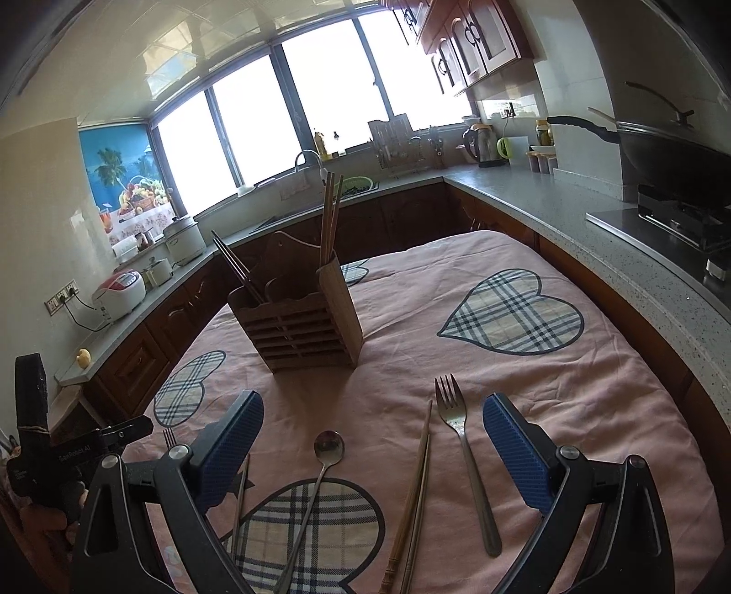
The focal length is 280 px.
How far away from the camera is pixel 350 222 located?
4.717 feet

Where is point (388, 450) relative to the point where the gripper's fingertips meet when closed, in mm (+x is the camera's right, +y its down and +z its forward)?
(16, 94, 116)

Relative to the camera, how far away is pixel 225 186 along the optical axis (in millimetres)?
1989

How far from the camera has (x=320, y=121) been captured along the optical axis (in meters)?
1.74

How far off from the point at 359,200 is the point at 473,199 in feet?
2.08

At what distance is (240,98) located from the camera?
1.59 m

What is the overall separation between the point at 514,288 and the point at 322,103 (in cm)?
207.5

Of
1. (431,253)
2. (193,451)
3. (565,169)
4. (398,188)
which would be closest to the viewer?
(193,451)

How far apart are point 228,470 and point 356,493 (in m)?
0.18

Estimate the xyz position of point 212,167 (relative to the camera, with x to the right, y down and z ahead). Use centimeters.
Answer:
(-135.6, -124.8, 189.0)

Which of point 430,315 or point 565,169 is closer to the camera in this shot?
point 430,315

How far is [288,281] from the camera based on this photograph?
35.7 centimetres

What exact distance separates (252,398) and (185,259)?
6.380 ft

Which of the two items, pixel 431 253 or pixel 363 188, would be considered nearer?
pixel 431 253

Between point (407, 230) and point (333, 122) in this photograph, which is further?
point (333, 122)

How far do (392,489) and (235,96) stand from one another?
8.567ft

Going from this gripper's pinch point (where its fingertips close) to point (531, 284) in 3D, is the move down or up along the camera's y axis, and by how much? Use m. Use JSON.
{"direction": "up", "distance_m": 0.081}

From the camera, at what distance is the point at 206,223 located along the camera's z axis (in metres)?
2.02

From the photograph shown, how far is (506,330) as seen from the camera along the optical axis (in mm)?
329

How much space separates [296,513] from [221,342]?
44.5 centimetres

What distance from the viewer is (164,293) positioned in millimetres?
1103

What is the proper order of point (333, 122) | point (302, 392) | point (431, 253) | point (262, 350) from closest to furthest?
point (302, 392) < point (262, 350) < point (431, 253) < point (333, 122)

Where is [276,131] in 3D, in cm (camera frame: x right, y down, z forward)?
(-74.0, -141.9, 177.6)

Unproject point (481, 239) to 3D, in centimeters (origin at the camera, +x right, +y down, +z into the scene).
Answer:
(24.8, -16.5, 58.3)

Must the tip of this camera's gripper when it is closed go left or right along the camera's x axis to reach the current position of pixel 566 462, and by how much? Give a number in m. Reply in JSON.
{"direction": "right", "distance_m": 0.054}

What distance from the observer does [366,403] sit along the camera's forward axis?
1.005 ft

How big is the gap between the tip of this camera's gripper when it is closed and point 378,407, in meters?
0.18
